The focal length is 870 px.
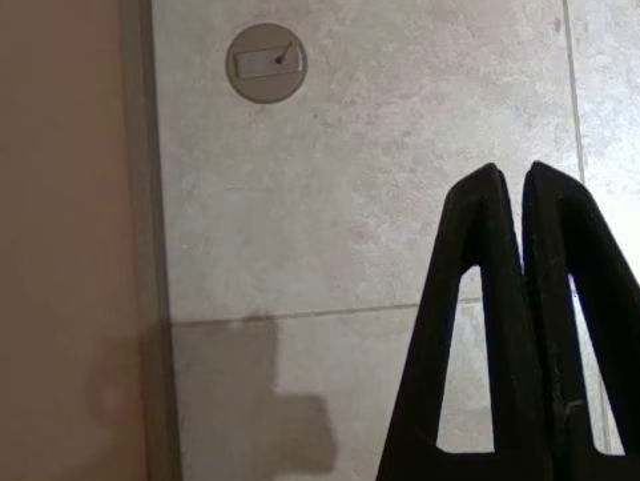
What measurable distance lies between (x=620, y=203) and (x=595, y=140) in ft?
0.16

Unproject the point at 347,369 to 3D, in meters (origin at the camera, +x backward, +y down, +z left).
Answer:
(-0.623, 0.092, -0.019)

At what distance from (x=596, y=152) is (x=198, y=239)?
0.30 m

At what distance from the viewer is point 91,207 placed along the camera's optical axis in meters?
0.53

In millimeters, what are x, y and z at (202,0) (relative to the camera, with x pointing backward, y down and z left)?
(-659, -178, 87)

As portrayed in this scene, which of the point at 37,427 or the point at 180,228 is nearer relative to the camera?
the point at 37,427

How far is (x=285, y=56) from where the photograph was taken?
0.65m

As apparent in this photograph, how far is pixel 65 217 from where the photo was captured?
0.50 m

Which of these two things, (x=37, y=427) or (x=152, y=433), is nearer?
(x=37, y=427)

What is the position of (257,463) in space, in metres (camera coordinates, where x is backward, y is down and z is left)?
(-0.622, 0.157, 0.044)

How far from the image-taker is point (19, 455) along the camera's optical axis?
435 millimetres

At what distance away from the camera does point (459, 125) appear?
633mm

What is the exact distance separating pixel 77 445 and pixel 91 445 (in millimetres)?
15

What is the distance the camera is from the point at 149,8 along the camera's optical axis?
0.66 meters

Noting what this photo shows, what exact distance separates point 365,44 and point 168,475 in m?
0.33

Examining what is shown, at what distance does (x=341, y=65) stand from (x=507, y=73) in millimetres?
123

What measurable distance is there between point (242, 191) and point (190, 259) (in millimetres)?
61

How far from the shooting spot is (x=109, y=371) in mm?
536

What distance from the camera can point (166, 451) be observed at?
1.980 feet

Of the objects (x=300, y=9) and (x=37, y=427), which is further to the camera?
(x=300, y=9)

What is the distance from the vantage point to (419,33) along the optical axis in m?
0.64
